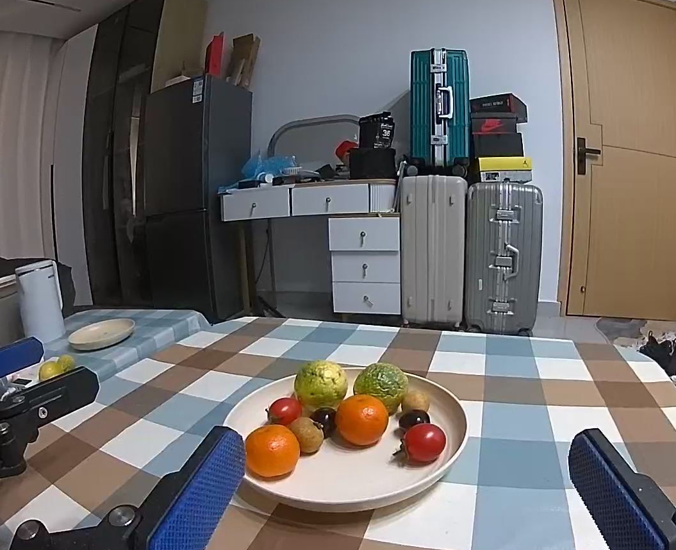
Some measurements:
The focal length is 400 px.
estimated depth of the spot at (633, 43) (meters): 2.14
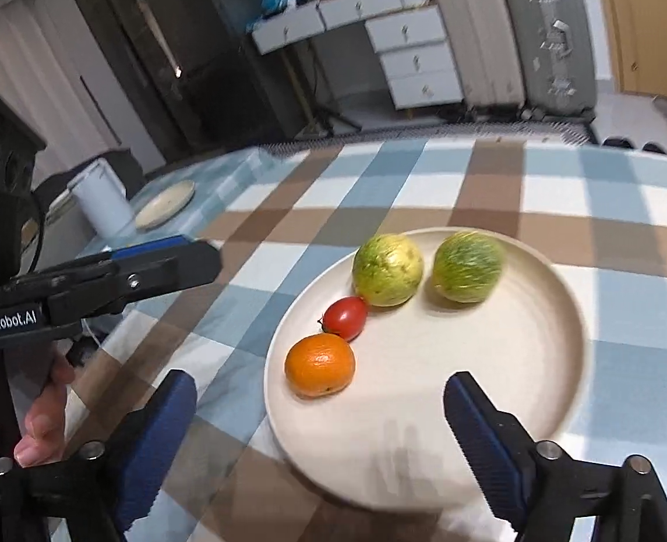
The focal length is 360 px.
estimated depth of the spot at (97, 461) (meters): 0.07
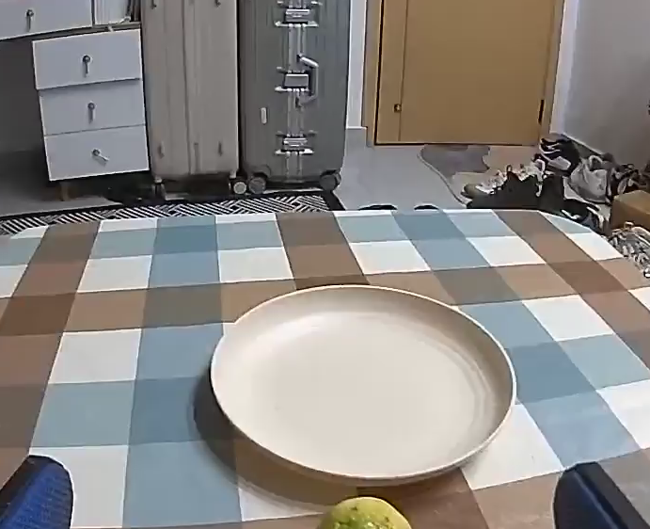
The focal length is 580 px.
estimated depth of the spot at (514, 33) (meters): 3.13
